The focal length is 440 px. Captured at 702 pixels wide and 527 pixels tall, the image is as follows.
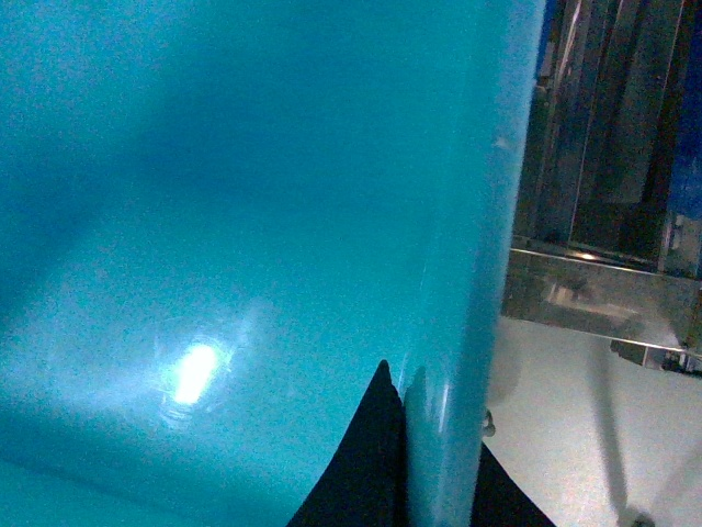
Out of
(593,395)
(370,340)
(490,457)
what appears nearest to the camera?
(490,457)

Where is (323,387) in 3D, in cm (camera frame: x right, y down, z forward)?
(-1.3, 3.9, 15.5)

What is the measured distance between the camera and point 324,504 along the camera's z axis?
2.45 inches

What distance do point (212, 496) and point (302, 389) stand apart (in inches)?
2.07

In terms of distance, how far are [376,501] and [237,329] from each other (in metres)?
0.11

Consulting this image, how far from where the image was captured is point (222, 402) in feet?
0.52

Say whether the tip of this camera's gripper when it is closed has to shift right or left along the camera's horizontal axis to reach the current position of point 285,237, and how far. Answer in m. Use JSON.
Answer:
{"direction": "left", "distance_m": 0.036}

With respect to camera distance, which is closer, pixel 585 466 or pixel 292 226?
pixel 292 226

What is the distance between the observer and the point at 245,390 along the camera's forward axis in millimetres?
156

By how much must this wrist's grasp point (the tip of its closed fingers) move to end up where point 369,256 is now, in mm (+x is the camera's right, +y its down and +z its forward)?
(-5, -29, 58)

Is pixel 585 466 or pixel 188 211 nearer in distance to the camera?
pixel 188 211

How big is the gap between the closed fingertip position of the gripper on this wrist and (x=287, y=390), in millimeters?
66

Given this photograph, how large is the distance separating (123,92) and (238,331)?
0.357 ft

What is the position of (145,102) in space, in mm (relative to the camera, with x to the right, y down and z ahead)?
(-86, -69, 177)

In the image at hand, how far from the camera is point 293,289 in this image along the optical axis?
159 millimetres

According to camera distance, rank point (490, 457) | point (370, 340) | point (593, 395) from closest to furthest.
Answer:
point (490, 457) < point (370, 340) < point (593, 395)

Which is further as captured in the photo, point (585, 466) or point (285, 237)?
point (585, 466)

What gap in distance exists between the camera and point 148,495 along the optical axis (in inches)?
6.41

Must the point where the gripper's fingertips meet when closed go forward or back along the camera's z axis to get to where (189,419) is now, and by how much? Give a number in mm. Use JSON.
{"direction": "forward", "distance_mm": 58}

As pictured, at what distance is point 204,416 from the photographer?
0.518ft

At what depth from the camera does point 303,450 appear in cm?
15.6

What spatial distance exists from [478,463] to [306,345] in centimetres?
9.5

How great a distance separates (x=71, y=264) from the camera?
17.6 cm

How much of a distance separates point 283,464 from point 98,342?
0.280 feet

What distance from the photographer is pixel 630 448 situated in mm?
878

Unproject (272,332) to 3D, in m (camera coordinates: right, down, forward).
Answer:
(-0.031, 0.020, 0.157)
